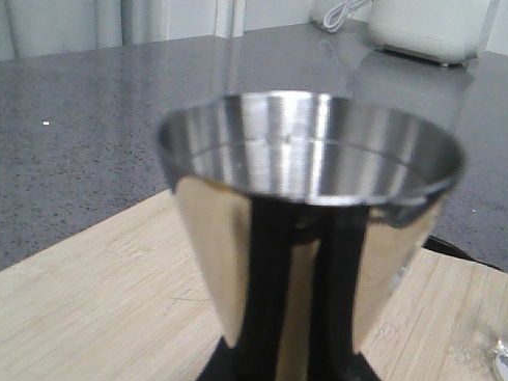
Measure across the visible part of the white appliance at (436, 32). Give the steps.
Actual size ≈ 19.5 cm
Edges: (369, 32), (481, 32)
Apparent size = 481 - 369 = 112 px
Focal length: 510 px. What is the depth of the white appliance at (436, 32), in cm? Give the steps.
Depth = focal length × actual size / apparent size = 510 × 19.5 / 112 = 88.8 cm
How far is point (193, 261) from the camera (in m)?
0.245
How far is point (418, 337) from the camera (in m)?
0.223
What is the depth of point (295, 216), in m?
0.061
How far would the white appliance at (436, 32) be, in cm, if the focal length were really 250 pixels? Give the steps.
Depth = focal length × actual size / apparent size = 250 × 19.5 / 112 = 43.5 cm
